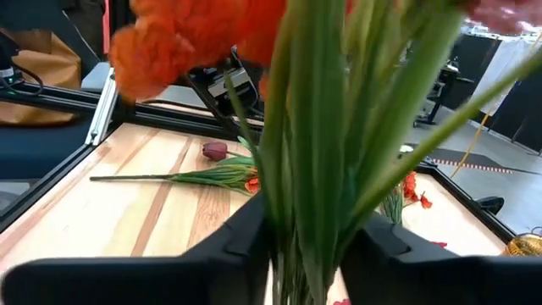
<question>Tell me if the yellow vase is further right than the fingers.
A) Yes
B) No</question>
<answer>A</answer>
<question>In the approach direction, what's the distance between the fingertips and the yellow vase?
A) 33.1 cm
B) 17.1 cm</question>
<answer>B</answer>
